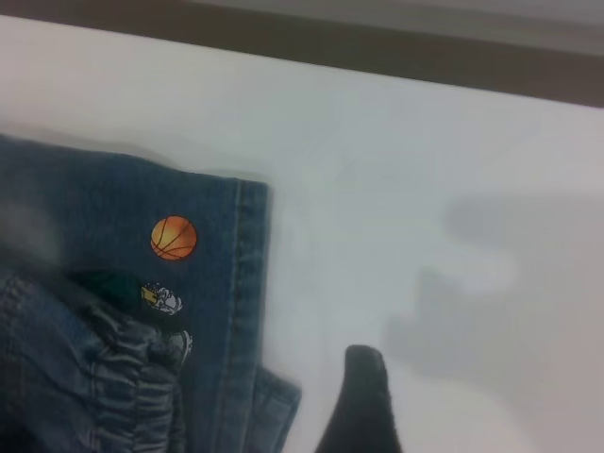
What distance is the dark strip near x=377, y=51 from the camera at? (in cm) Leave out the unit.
39.6
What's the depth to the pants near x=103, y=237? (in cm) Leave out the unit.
37.2
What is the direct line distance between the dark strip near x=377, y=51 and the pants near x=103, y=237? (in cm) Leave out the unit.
22.2
